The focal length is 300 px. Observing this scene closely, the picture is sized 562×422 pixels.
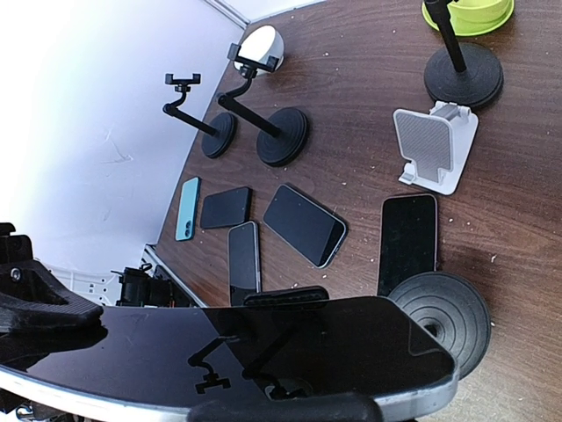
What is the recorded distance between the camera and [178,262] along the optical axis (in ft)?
2.124

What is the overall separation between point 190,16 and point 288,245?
69.9 cm

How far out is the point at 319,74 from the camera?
1.663 ft

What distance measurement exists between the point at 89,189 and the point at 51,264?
223 millimetres

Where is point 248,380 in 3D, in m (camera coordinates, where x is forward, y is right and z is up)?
(0.069, -0.010, -0.045)

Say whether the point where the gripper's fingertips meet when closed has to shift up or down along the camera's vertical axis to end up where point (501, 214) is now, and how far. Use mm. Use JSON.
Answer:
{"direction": "up", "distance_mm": 48}

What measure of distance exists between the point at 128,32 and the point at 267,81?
0.397 m

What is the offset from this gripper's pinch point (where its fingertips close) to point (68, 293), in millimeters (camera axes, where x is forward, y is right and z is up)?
(12, -97, 18)

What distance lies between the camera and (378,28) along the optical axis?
44.0 centimetres

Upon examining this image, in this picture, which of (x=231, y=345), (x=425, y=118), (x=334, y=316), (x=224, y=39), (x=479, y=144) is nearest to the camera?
(x=231, y=345)

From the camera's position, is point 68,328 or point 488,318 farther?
point 488,318

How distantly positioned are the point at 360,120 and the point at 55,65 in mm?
680

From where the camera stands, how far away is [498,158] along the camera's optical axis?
0.279 meters

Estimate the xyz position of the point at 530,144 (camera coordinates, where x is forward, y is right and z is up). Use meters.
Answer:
(0.254, 0.279, 0.073)

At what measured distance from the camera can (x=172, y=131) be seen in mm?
756

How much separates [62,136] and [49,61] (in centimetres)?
18.6

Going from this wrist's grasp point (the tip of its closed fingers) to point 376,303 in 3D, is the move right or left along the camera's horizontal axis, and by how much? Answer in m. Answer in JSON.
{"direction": "right", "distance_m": 0.037}

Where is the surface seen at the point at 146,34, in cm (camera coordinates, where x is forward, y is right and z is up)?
(62.6, -36.2, 45.3)

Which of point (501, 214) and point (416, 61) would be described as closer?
point (501, 214)

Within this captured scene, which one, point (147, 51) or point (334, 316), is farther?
point (147, 51)

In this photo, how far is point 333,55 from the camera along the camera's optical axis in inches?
19.52

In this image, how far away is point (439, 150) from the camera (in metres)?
0.269

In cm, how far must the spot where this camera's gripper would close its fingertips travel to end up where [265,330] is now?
1.7

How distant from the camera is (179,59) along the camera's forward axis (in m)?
0.711

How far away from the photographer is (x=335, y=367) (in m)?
0.073

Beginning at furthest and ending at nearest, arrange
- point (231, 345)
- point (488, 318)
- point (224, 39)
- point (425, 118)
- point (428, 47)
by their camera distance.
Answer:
point (224, 39)
point (428, 47)
point (425, 118)
point (488, 318)
point (231, 345)

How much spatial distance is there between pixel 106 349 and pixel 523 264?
345mm
